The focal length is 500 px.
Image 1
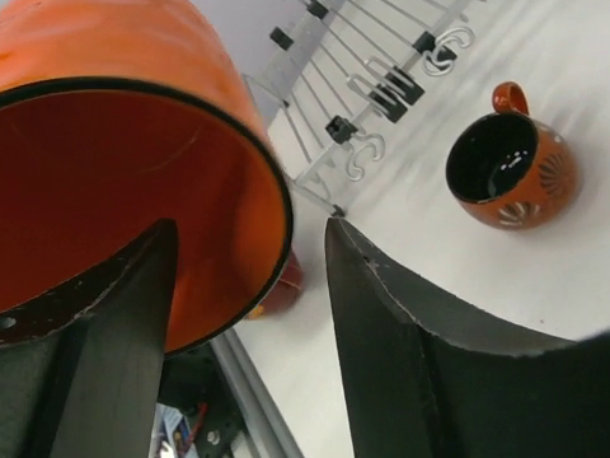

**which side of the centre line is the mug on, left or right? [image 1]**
Right.

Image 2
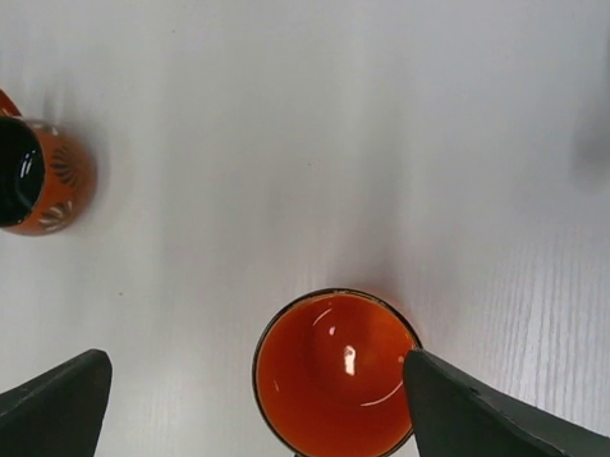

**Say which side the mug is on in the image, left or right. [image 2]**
Left.

